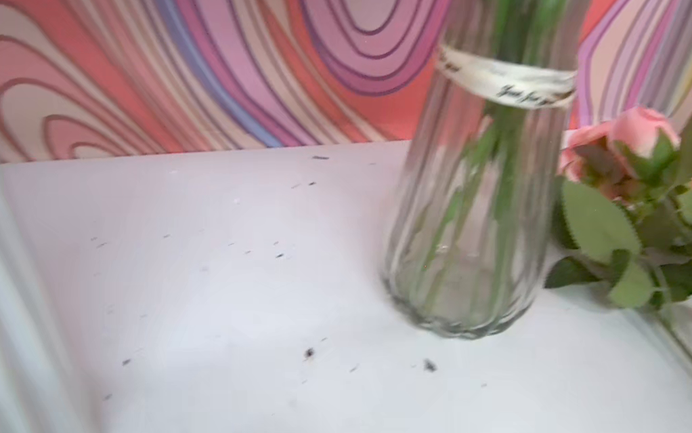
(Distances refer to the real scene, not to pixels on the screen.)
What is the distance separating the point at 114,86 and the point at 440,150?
1.065ft

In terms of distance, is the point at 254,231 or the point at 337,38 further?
the point at 337,38

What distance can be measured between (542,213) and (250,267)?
18.9 centimetres

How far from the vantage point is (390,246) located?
283mm

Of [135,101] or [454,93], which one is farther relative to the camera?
[135,101]

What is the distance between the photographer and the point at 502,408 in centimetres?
22.8

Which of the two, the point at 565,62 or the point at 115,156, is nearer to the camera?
the point at 565,62

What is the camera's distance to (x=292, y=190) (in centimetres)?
39.9

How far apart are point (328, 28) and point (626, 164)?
302mm

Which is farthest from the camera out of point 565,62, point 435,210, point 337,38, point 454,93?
point 337,38

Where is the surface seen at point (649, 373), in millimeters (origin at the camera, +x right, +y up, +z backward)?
(186, -90, -250)

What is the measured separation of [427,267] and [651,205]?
0.651 ft

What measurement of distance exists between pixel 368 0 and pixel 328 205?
0.211 m

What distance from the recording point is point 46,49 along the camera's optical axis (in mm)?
408

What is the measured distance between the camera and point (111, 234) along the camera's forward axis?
0.334 meters

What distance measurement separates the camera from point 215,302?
285 mm

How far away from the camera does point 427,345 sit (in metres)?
0.264

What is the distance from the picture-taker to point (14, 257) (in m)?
0.151

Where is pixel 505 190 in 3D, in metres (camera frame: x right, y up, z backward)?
(0.081, 0.012, -0.222)

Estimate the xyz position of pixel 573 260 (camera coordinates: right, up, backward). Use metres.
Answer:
(0.169, -0.031, -0.316)

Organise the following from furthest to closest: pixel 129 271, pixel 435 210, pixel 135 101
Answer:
pixel 135 101 → pixel 129 271 → pixel 435 210

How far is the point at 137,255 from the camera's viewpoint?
31.8 centimetres

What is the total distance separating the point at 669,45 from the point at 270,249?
0.625 meters
